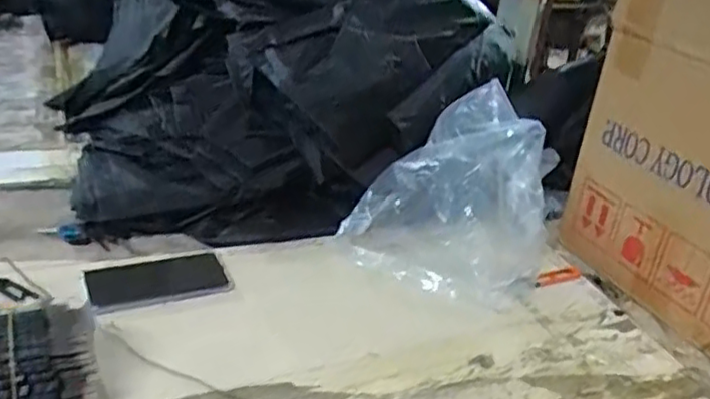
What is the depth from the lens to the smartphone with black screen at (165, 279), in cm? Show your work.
Edge pixels: (88, 293), (224, 270)
Actual size parallel to the image plane ≈ 16.1 cm
Apparent size = √((224 - 88)² + (293 - 270)²) = 138 px
Focal length ≈ 670 px
Distance from the camera = focal length · actual size / apparent size = 670 · 16.1 / 138 = 78.2 cm
